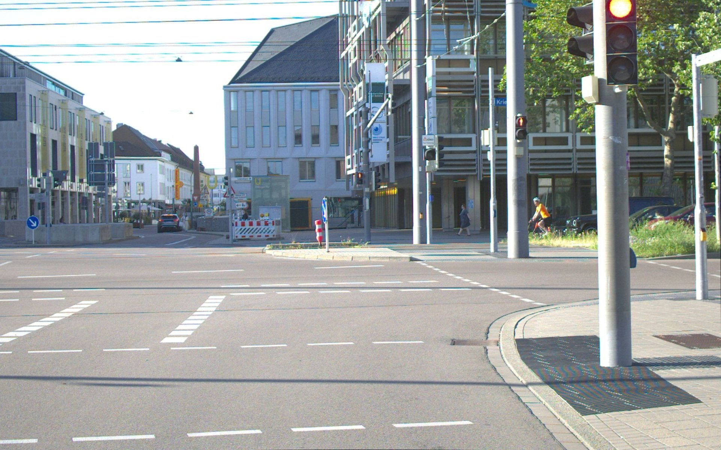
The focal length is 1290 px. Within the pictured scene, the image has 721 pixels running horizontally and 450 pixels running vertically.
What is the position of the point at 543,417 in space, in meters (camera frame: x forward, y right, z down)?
(9.12, 1.31, 1.39)

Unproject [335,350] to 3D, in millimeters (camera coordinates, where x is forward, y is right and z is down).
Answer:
(12902, -227, 1300)

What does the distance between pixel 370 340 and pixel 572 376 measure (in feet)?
10.7

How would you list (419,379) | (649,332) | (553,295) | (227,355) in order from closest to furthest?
(419,379) → (227,355) → (649,332) → (553,295)

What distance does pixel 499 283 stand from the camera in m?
22.8

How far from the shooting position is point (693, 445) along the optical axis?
308 inches

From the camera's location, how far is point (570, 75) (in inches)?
2291

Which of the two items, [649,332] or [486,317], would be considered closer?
[649,332]

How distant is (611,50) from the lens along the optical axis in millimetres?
58509

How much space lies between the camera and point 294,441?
26.9 feet

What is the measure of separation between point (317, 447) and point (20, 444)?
6.10 ft

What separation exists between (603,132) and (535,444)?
59.6m

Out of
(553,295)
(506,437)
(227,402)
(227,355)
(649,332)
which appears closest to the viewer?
(506,437)

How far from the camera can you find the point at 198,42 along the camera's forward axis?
34104mm

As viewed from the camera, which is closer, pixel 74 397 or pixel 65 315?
pixel 74 397

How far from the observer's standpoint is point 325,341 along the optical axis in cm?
1364

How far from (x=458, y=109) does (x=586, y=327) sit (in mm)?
57915

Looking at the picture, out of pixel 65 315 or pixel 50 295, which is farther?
pixel 50 295

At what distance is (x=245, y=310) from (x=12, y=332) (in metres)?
3.80

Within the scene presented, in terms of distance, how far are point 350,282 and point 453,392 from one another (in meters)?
12.7

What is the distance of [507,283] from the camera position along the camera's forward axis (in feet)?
74.5

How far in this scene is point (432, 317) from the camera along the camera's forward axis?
53.7 feet

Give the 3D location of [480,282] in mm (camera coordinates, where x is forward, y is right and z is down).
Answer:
(22990, 2192, 1102)
